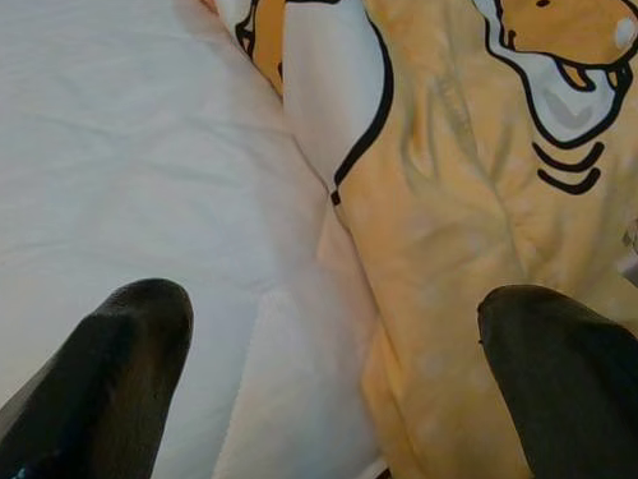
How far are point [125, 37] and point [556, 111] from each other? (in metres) That's roughly 0.286m.
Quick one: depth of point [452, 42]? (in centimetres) The depth is 30.3cm.
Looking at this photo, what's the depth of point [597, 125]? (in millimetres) About 302mm from the camera.
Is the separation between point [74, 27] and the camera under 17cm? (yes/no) No
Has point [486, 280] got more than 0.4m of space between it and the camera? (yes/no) No
